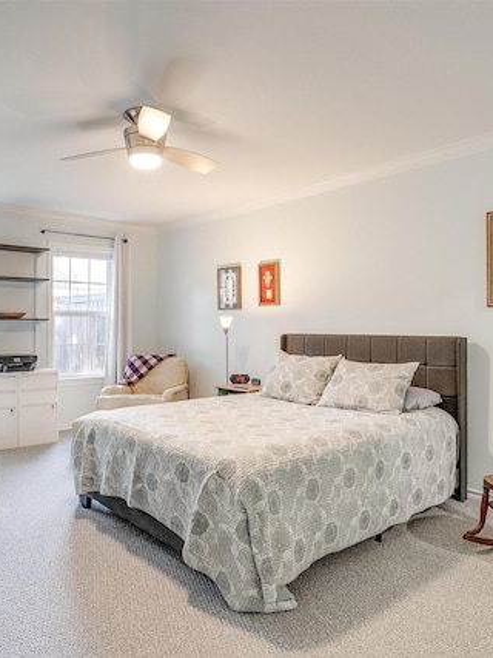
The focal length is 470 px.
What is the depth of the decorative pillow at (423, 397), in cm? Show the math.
Endpoints: (405, 399), (442, 399)
Actual size ≈ 25.9 cm
Size in pixels = 442 - 405 = 37 px
Depth = focal length × actual size / size in pixels = 470 × 25.9 / 37 = 329.0 cm
